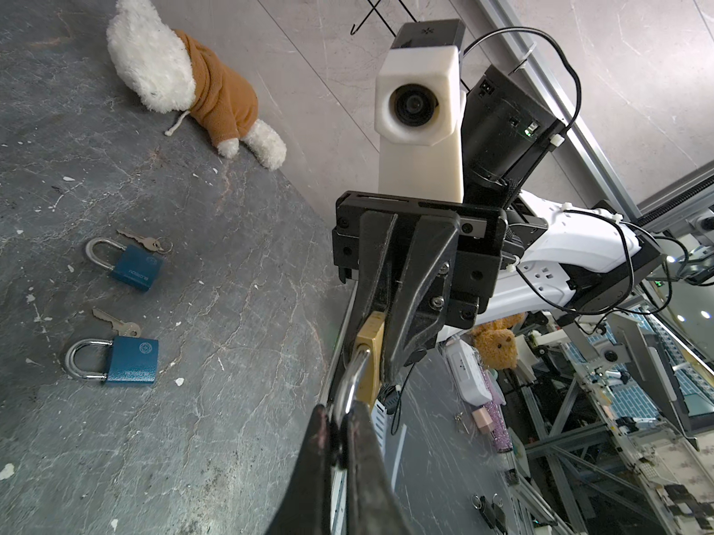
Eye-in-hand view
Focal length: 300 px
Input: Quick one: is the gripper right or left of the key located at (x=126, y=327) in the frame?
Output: right
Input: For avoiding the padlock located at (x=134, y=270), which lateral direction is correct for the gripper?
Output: right
